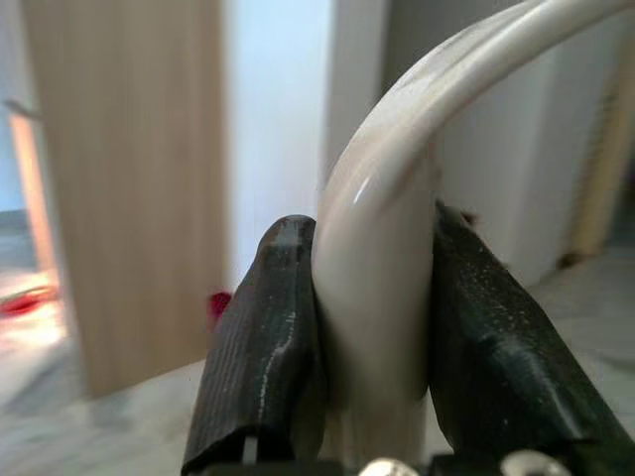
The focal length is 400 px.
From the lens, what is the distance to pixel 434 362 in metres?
0.06

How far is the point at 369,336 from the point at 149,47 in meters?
1.09

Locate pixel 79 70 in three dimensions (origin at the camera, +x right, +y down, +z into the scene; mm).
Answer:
(-534, -359, 903)

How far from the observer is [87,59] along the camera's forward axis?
905 mm

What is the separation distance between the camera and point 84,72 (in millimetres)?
909

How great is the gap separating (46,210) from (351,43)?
2.607ft

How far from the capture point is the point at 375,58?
2.948 feet

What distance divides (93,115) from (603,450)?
1.08 meters

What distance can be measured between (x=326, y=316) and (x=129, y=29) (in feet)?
3.55

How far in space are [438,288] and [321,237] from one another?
0.02 metres

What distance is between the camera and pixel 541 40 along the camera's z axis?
0.301 feet

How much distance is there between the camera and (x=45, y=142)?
0.91 metres

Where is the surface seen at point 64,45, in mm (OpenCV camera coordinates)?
(-553, -406, 881)

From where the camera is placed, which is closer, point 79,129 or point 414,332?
point 414,332

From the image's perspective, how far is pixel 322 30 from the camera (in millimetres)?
826

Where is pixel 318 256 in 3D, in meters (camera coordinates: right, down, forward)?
(0.000, 0.004, 0.066)

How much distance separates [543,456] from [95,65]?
3.568 feet

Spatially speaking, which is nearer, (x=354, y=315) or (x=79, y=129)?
(x=354, y=315)

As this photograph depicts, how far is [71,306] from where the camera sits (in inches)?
40.91

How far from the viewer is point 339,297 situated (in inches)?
2.50
